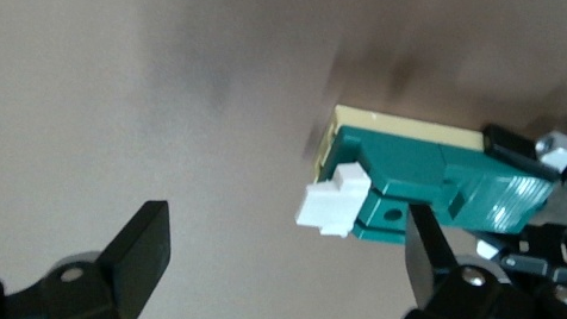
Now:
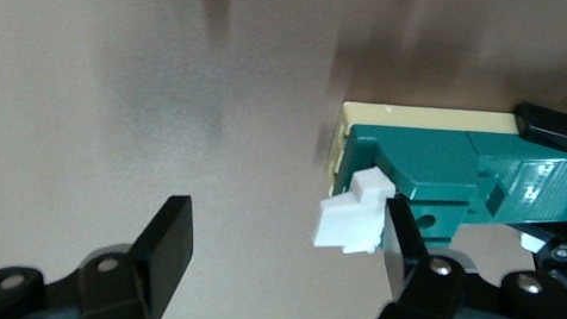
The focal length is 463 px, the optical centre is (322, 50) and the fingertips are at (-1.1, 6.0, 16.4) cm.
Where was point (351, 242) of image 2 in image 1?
[328, 224]
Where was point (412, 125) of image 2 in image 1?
[393, 132]
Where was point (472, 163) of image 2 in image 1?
[439, 171]
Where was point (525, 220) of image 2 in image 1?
[481, 228]
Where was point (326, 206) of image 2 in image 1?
[311, 191]
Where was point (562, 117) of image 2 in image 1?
[524, 141]
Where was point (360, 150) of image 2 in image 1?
[345, 148]
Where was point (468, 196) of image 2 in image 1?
[432, 199]
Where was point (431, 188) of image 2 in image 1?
[401, 187]
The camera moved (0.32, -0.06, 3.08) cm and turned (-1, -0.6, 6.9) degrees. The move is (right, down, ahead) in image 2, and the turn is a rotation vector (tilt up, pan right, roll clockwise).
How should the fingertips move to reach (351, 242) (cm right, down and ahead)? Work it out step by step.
In image 1: (328, 224)
Lens distortion: small
With the camera's turn undone = (328, 224) rotated by (1, 0.6, -6.9) degrees = (353, 213)
Shift in y = 213 - 242 = -29 px
Pixels from centre = 213 - 50 = 163 px
Depth = (focal length * move down - pixels from centre * move ahead) / shift = (463 * (-0.06) - 163 * 3.08) / (-29) = (-27.78 - 502.04) / (-29) = -529.82 / (-29) = 18.3 cm
Right of the camera = (x - centre x) * depth / focal length = (351 - 322) * 18.3 / 463 = 1.1 cm
Down from the camera = (y - centre y) * depth / focal length = (242 - 50) * 18.3 / 463 = 7.6 cm
From the fingertips = (right, down, depth) - fingertips = (1.1, 7.6, 18.3) - (-1.1, 6.0, 16.4) = (2.2, 1.6, 1.9) cm
Between the fingers? no
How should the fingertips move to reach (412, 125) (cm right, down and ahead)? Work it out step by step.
In image 1: (393, 132)
Lens distortion: small
With the camera's turn undone = (393, 132) rotated by (1, 0.6, -6.9) degrees = (407, 114)
Shift in y = 114 - 125 = -11 px
Pixels from centre = 114 - 50 = 64 px
Depth = (focal length * move down - pixels from centre * move ahead) / shift = (463 * (-0.06) - 64 * 3.08) / (-11) = (-27.78 - 197.12) / (-11) = -224.9 / (-11) = 20.4 cm
Right of the camera = (x - centre x) * depth / focal length = (412 - 322) * 20.4 / 463 = 4.0 cm
Down from the camera = (y - centre y) * depth / focal length = (125 - 50) * 20.4 / 463 = 3.3 cm
From the fingertips = (right, down, depth) - fingertips = (4.0, 3.3, 20.4) - (-1.1, 6.0, 16.4) = (5.1, -2.7, 4.0) cm
Between the fingers? no
